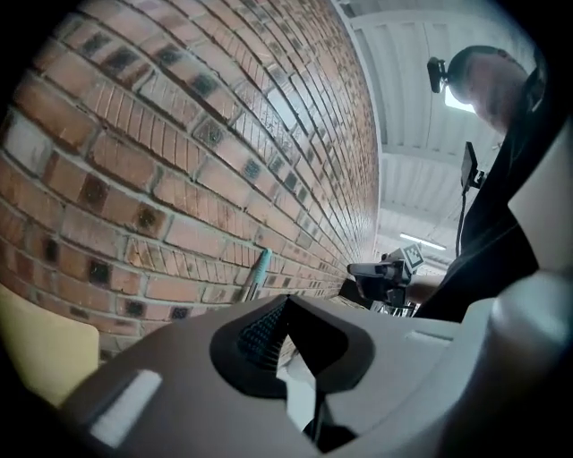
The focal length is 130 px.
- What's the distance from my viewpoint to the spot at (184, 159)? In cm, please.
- It's 17.7 cm away.
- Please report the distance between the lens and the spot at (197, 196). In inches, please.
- Somewhere near 8.4 in.
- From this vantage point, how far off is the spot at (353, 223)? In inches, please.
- Maybe 41.3 in.
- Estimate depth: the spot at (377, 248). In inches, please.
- Close to 206.0 in.
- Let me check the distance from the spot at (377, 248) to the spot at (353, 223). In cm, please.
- About 545.7 cm.
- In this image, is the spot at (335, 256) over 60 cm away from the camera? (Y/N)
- Y
